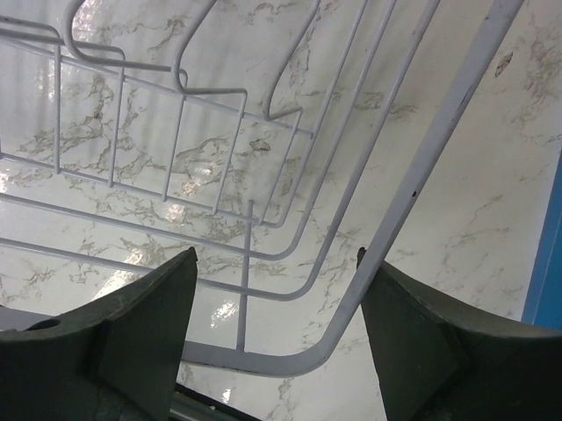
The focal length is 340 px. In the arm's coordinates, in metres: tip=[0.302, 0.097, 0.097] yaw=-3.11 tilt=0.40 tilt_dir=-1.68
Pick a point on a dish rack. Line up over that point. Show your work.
Dish rack: at (14, 34)
Going straight down, the gripper lands at: (268, 183)
Gap right in the picture: about -0.131 m
Gap up in the picture: about 0.089 m
Picture right, in the arm's axes = (cos(yaw), sin(yaw)) = (cos(-3.11), sin(-3.11)) = (-1.000, -0.032)
Picture up, in the arm's axes = (-sin(yaw), cos(yaw)) = (0.032, -1.000)
Move = gap right * picture right + gap up * picture up = -0.131 * (-1.000, -0.032) + 0.089 * (0.032, -1.000) = (0.134, -0.085) m
Target = tip + move = (0.302, 0.097) + (0.134, -0.085) = (0.436, 0.012) m
Distance to move = sqrt(0.134^2 + (-0.085)^2) = 0.159 m
Lined up before the move (within 0.02 m)? 0.159 >= 0.02, so no
